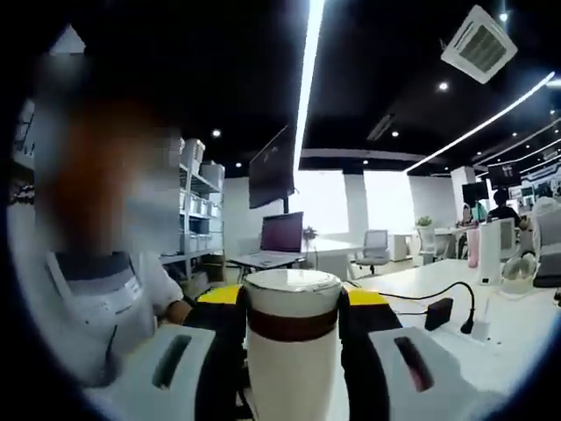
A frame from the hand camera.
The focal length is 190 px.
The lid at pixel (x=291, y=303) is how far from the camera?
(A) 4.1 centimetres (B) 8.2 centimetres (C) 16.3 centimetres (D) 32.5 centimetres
B

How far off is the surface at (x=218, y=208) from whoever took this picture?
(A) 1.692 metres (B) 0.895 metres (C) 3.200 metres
C

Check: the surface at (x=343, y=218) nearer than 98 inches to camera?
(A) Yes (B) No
B

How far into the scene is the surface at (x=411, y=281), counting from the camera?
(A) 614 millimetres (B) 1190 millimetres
A

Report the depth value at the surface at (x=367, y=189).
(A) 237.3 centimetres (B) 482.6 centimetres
B

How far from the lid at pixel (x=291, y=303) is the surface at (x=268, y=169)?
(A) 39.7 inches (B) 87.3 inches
A

